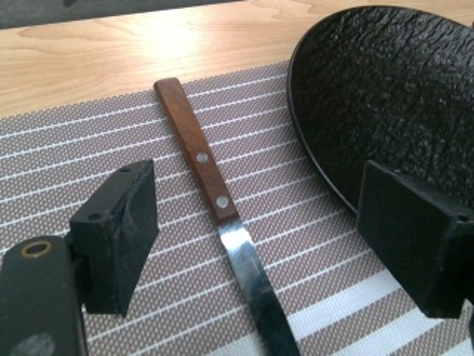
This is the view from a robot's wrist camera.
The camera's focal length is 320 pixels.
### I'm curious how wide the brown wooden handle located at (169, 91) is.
1.5 cm

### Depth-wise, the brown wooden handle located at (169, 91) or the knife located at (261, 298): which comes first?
the knife

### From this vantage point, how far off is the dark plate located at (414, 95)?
22.4 cm

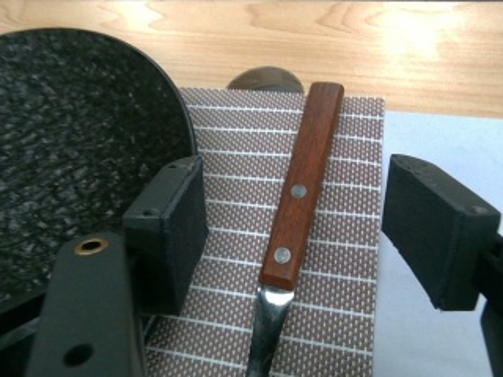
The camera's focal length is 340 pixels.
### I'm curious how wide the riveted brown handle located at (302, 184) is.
1.4 cm

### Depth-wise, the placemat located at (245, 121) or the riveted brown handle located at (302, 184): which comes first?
the riveted brown handle

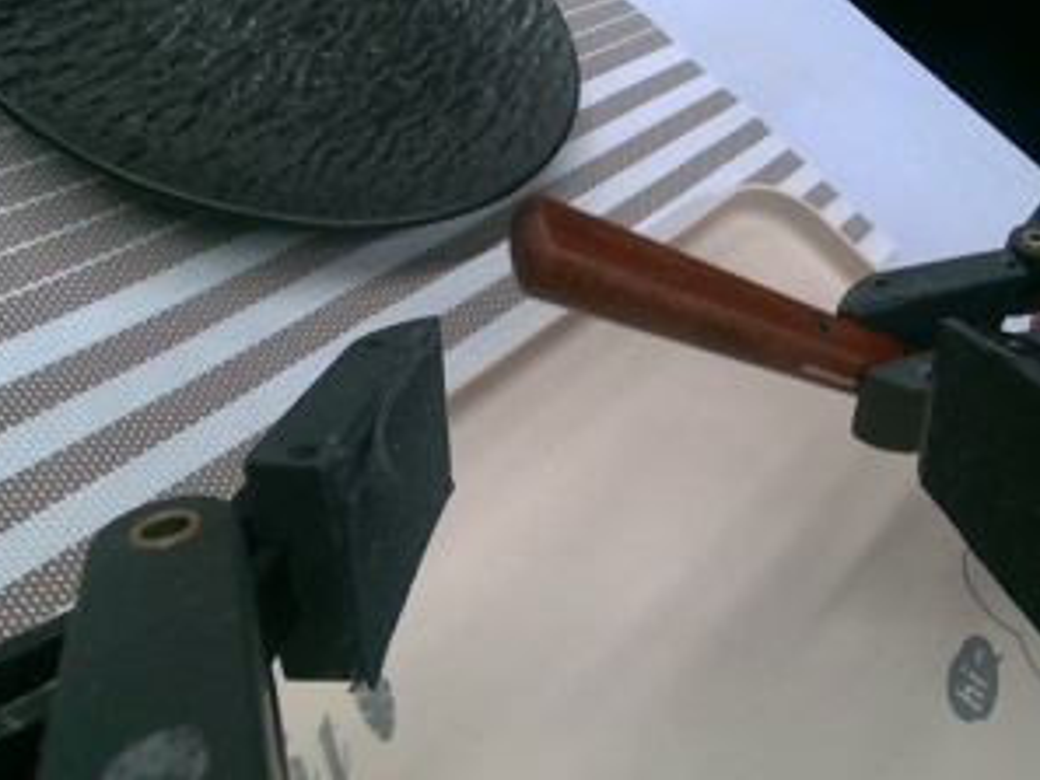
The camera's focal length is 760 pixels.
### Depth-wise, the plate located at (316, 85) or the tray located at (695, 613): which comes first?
the tray

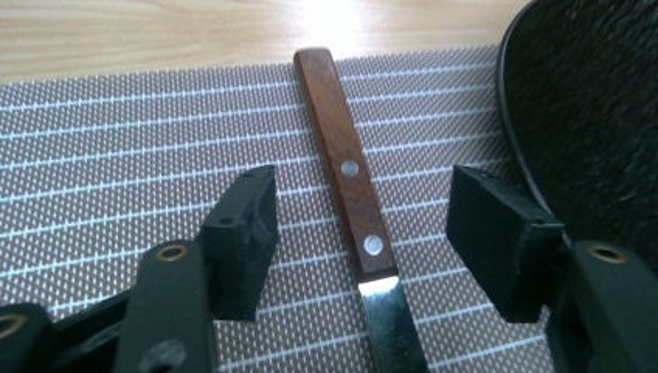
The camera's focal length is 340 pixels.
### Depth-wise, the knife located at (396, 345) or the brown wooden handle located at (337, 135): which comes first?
the knife

